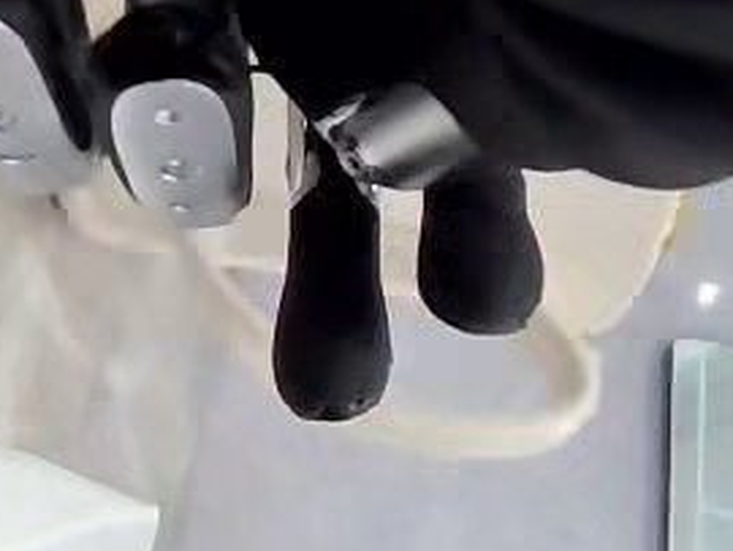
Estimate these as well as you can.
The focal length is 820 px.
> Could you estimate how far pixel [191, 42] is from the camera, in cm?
9.3 centimetres
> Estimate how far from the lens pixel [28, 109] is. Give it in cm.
9.5 centimetres
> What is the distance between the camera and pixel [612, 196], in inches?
6.6 inches
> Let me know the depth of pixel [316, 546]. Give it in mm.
513 millimetres
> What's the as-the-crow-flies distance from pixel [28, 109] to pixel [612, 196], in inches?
4.5 inches
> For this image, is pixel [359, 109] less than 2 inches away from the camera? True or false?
false
